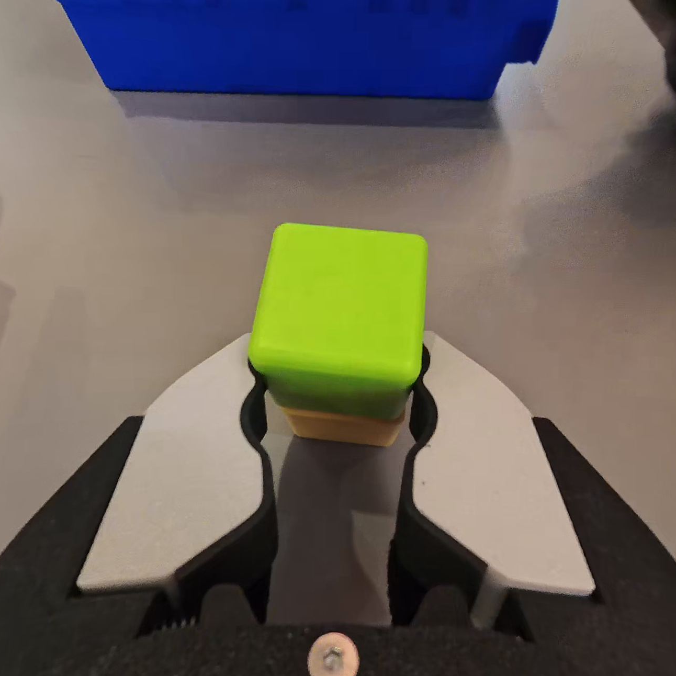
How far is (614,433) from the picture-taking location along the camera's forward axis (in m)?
0.18

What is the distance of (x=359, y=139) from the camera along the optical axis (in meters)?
0.28

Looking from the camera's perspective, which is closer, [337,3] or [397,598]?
[397,598]

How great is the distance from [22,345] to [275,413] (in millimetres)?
122

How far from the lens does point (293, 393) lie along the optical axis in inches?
4.56

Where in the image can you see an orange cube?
(346,431)

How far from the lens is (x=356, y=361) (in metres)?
0.10

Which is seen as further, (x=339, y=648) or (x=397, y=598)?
(x=397, y=598)

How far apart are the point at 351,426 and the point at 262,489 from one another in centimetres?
6.9

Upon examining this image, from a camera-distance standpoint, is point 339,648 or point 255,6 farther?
point 255,6

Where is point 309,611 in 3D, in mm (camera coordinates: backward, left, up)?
(-139, 10, -96)

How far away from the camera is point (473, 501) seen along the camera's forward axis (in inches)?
2.78

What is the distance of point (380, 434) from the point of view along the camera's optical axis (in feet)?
0.47

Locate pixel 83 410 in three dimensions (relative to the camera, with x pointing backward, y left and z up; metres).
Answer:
(-0.177, 0.107, -0.032)

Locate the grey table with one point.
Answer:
(110, 192)

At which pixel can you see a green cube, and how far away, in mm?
(340, 317), 103 mm

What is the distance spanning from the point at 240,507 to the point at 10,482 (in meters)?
0.15

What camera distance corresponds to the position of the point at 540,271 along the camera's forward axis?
22.5cm

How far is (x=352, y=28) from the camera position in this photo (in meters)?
0.27

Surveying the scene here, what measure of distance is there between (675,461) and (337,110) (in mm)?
277
